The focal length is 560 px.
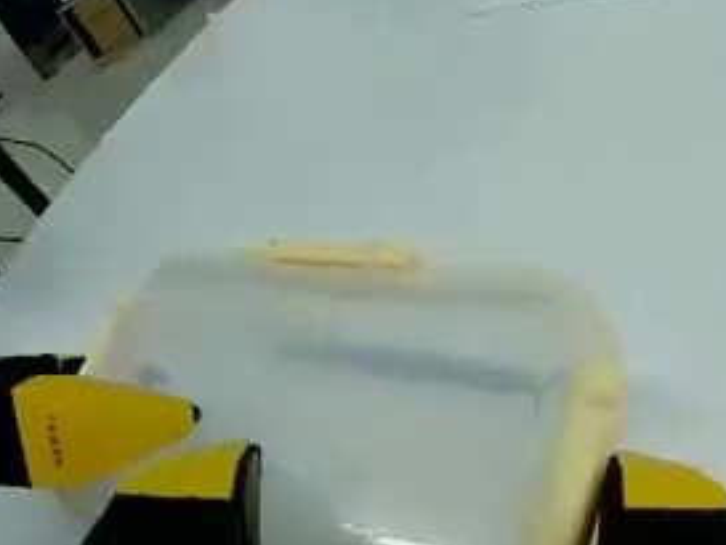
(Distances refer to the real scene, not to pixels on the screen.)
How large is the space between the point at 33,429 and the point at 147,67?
378.0cm

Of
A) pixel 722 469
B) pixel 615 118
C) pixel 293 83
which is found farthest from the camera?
pixel 293 83

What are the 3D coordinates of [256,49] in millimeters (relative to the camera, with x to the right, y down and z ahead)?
(-114, -227, 542)

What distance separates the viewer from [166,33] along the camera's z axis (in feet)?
12.633

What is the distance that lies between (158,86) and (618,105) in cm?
55.6

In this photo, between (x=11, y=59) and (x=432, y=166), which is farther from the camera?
(x=11, y=59)

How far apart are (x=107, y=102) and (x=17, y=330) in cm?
346.7

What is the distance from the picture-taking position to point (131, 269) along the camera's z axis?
375mm

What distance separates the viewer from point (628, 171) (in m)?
0.226

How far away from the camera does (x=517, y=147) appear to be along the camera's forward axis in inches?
10.61

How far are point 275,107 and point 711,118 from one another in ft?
1.047

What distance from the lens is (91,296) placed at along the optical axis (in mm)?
385

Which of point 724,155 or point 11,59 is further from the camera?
point 11,59

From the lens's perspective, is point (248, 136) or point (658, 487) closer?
point (658, 487)

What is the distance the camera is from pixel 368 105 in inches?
14.27

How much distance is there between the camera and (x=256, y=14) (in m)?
0.628

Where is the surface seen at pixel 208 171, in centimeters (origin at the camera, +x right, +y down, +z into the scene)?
(-11.9, -7.4, 41.3)

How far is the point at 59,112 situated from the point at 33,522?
452.2cm

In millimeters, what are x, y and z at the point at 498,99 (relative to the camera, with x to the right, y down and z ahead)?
(76, -97, 300)

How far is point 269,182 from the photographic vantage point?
36.0cm

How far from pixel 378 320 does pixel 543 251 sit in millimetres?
88

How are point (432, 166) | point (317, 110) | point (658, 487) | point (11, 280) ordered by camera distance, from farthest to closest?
1. point (11, 280)
2. point (317, 110)
3. point (432, 166)
4. point (658, 487)

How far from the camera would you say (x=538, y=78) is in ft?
0.970
